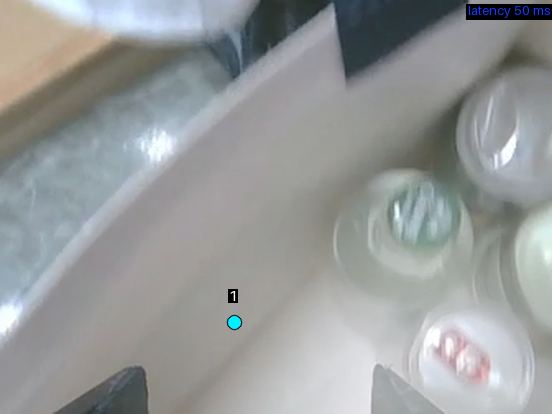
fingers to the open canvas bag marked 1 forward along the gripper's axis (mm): 130
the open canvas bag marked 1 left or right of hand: left
